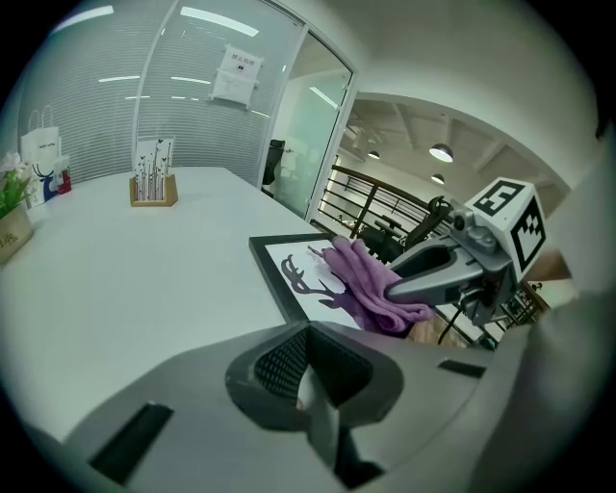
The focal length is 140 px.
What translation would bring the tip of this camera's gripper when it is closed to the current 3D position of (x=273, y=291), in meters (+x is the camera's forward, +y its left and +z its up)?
(0.029, 0.041, 0.011)

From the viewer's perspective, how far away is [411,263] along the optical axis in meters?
0.162

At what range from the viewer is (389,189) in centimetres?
163.2

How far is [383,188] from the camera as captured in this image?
5.449 feet

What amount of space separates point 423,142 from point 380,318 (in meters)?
4.929

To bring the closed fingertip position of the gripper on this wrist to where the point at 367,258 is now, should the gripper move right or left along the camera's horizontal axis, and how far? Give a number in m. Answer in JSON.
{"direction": "right", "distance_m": 0.056}

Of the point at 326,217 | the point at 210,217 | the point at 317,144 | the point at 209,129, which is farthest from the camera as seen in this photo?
the point at 326,217

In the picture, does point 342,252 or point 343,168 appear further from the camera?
point 343,168

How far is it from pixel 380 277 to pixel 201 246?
221 mm

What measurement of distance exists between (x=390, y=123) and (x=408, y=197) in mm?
3186

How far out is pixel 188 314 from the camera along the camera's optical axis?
9.6 centimetres

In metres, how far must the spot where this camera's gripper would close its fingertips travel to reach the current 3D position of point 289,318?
0.025

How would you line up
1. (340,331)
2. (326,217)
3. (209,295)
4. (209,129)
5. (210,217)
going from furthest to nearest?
1. (326,217)
2. (209,129)
3. (210,217)
4. (209,295)
5. (340,331)

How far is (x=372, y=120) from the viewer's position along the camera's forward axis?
3115mm

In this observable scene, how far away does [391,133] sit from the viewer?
324.5 centimetres

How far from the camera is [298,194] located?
7.408ft

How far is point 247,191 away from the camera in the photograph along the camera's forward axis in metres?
0.416

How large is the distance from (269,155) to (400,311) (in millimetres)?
2787

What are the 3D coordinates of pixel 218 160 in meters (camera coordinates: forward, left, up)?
(1.038, 0.762, 0.767)

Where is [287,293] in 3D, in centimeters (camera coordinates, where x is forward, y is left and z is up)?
(13.9, 1.9, -4.4)

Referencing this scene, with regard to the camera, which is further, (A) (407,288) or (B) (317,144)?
(B) (317,144)

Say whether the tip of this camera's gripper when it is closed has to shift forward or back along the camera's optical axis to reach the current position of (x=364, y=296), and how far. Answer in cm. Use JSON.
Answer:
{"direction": "forward", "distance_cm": 4.2}

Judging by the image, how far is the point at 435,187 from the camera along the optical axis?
9.991 ft

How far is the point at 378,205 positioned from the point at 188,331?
292.4 cm

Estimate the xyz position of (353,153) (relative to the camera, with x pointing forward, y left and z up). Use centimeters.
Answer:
(397.7, -147.2, 298.4)

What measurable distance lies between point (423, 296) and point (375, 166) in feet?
16.665

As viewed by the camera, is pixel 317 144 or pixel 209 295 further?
pixel 317 144
